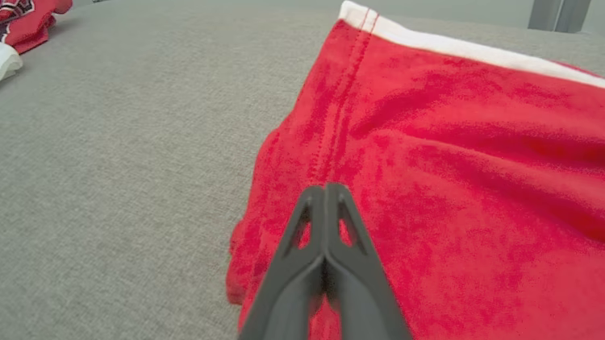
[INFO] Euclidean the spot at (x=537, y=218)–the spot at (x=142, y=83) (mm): 294
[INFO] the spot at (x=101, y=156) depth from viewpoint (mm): 258
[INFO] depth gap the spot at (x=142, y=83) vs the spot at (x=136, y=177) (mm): 85
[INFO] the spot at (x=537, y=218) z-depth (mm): 141
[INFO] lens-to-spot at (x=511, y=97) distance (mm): 159
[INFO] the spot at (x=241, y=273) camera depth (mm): 141
